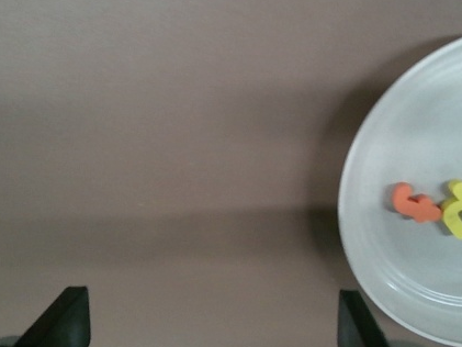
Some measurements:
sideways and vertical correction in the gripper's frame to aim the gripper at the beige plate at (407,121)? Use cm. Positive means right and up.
[10.7, 6.3]
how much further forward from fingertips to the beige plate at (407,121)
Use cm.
9.1
